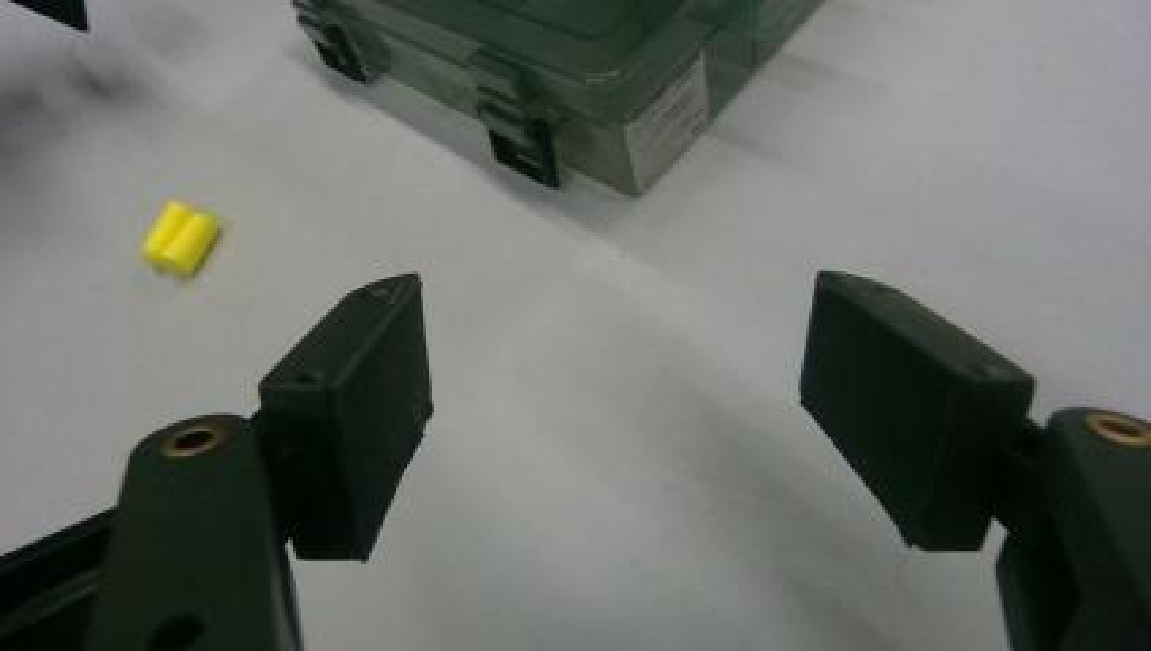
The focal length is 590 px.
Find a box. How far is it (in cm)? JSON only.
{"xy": [593, 80], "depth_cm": 14.6}
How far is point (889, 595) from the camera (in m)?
0.115
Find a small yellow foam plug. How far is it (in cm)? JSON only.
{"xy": [185, 229], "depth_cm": 21.7}
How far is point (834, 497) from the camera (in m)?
0.126
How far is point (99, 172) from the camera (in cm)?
27.3
